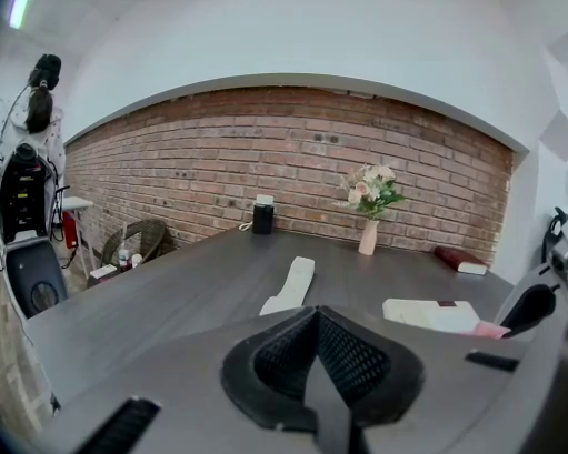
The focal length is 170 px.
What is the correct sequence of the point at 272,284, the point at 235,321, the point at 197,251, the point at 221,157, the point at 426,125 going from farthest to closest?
1. the point at 221,157
2. the point at 426,125
3. the point at 197,251
4. the point at 272,284
5. the point at 235,321

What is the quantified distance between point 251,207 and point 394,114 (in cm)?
79.8

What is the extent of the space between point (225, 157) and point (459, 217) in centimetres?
122.2

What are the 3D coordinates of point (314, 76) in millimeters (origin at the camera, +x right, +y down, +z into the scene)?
(93, -595, 512)

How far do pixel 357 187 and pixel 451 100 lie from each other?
59.3 centimetres

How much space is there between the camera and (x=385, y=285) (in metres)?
0.357

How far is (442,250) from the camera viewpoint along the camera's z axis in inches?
21.60

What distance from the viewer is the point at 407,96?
446mm

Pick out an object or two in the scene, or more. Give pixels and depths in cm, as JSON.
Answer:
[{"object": "phone", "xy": [430, 315], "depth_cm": 15.9}]

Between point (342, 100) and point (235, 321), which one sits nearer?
point (235, 321)

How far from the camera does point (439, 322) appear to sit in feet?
0.479

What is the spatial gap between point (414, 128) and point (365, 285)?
72.9 centimetres

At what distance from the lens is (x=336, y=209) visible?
0.713m

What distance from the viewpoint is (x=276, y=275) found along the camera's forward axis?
1.283 feet

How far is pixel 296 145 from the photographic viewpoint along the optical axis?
707 millimetres

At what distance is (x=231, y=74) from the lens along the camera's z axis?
0.582 metres

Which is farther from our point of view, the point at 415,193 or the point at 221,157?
the point at 221,157

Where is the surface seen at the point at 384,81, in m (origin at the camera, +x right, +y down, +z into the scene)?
(0.352, -0.557, 0.431)
